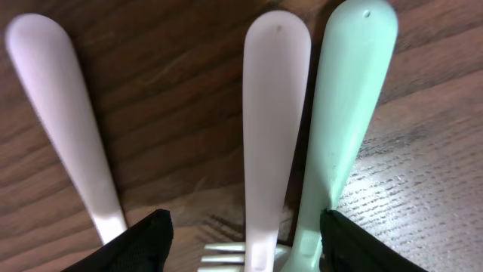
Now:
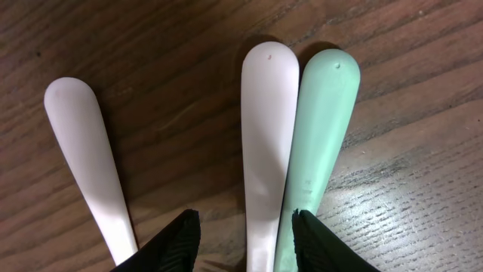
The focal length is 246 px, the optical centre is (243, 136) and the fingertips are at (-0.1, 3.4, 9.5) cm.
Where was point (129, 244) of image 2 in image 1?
[114, 217]
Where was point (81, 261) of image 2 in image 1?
[62, 228]
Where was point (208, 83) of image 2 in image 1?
[203, 29]
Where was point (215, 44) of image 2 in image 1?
out of view
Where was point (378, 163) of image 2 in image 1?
[394, 130]
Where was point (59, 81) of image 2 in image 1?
[23, 17]
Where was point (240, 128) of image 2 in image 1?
[240, 93]
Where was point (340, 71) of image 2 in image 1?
[372, 20]
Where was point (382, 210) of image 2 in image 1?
[393, 183]
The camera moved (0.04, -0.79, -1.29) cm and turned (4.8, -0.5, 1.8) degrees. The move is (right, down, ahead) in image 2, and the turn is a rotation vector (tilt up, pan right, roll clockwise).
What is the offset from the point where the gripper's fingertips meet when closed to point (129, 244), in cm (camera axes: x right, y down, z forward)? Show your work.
In image 1: (114, 217)
Lens distortion: small
Corrected for the turn = (114, 217) rotated by (-4.8, 0.5, -1.8) degrees = (116, 244)
Parallax in x = 116 - 129 = -13 px
Pixels from centre = 116 - 243 = -127 px
Depth = (focal length * move right - pixels from centre * move ahead) / parallax = (246 * 0.04 - (-127) * (-1.29)) / (-13) = (9.84 - 163.83) / (-13) = -153.99 / (-13) = 11.8 cm
Right of the camera = (x - centre x) * depth / focal length = (129 - 243) * 11.8 / 246 = -5.5 cm
Down from the camera = (y - centre y) * depth / focal length = (244 - 136) * 11.8 / 246 = 5.2 cm
From the fingertips = (right, down, depth) - fingertips = (-5.5, 5.2, 11.8) - (-0.1, 3.4, 9.5) = (-5.4, 1.8, 2.3) cm
Between the fingers? no
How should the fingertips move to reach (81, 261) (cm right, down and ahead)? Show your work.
In image 1: (62, 228)
Lens distortion: small
Corrected for the turn = (62, 228) rotated by (-4.8, 0.5, -1.8) degrees = (62, 258)
Parallax in x = 62 - 81 = -19 px
Pixels from centre = 62 - 243 = -181 px
Depth = (focal length * move right - pixels from centre * move ahead) / parallax = (246 * 0.04 - (-181) * (-1.29)) / (-19) = (9.84 - 233.49) / (-19) = -223.65 / (-19) = 11.8 cm
Right of the camera = (x - centre x) * depth / focal length = (81 - 243) * 11.8 / 246 = -7.8 cm
Down from the camera = (y - centre y) * depth / focal length = (261 - 136) * 11.8 / 246 = 6.0 cm
From the fingertips = (right, down, depth) - fingertips = (-7.8, 6.0, 11.8) - (-0.1, 3.4, 9.5) = (-7.7, 2.6, 2.3) cm
Between the fingers? no
